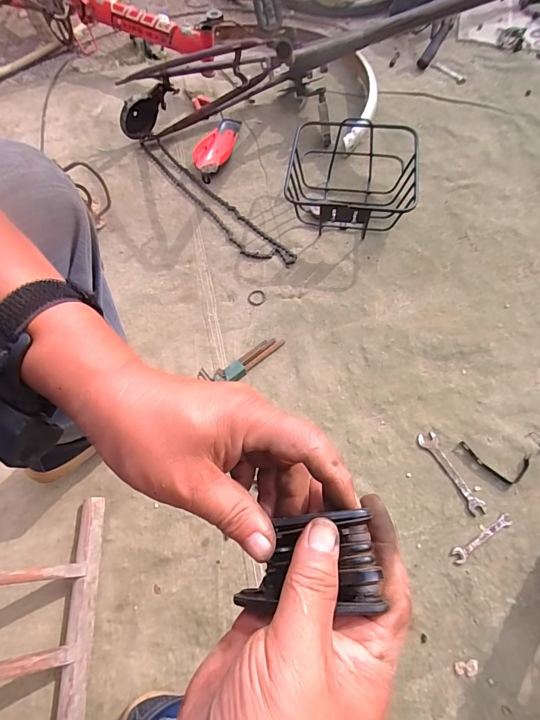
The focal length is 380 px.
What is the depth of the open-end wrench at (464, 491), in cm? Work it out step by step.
Edge pixels: (421, 433), (484, 515)
Real size across the line of sight ≈ 17.7 cm
Apparent size = √((484 − 421)² + (515 − 433)²) = 103 px
Depth = focal length × real size ÷ apparent size = 380 × 17.7 ÷ 103 = 65.3 cm
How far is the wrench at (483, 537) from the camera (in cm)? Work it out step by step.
Edge pixels: (452, 560), (510, 519)
Real size across the line of sight ≈ 11.4 cm
Apparent size = √((510 − 452)² + (560 − 519)²) = 71 px
Depth = focal length × real size ÷ apparent size = 380 × 11.4 ÷ 71 = 61.0 cm
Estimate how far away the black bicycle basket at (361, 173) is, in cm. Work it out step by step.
Edge pixels: (284, 177), (418, 177)
Real size across the line of sight ≈ 29.2 cm
Apparent size = 418 − 284 = 134 px
Depth = focal length × real size ÷ apparent size = 380 × 29.2 ÷ 134 = 82.8 cm
